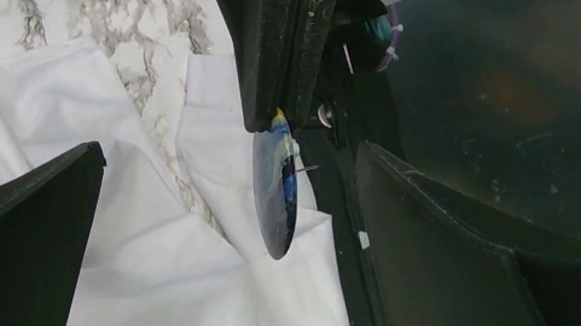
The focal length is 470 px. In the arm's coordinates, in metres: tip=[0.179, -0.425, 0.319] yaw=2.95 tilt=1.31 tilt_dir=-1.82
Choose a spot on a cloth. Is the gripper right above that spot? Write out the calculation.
Cloth: at (175, 301)
Going straight down, the gripper lands at: (226, 154)
Offset right in the picture: about 0.001 m
Offset up in the picture: about -0.040 m
Picture right, in the arm's axes = (cos(yaw), sin(yaw)) = (cos(2.95), sin(2.95)) = (-0.982, 0.190)
Picture up, in the arm's axes = (-sin(yaw), cos(yaw)) = (-0.190, -0.982)
Move = offset right * picture right + offset up * picture up = 0.001 * (-0.982, 0.190) + (-0.040) * (-0.190, -0.982) = (0.007, 0.039) m
New position = tip + move = (0.179, -0.425) + (0.007, 0.039) = (0.186, -0.386) m
Length of the move = sqrt(0.007^2 + 0.039^2) = 0.040 m
Lined up (within 0.02 m)? 0.040 >= 0.02, so no
